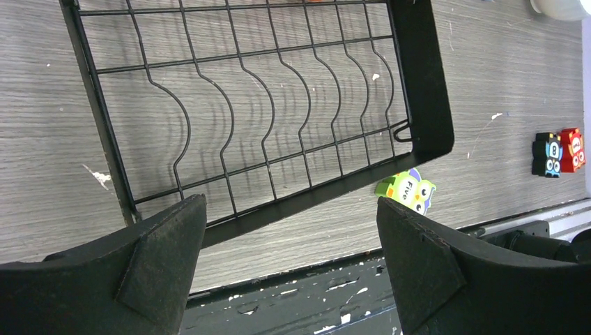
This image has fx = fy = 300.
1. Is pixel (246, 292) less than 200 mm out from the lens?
no
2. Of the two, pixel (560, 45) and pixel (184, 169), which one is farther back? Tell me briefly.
Looks like pixel (560, 45).
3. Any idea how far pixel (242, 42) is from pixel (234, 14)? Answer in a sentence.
My estimate is 24 mm.
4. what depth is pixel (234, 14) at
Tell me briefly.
261 mm from the camera.
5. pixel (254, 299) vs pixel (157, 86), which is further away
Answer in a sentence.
Pixel (254, 299), it's more distant.
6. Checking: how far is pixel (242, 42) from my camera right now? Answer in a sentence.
Its depth is about 264 mm.
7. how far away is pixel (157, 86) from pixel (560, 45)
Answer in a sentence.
It's about 663 mm.
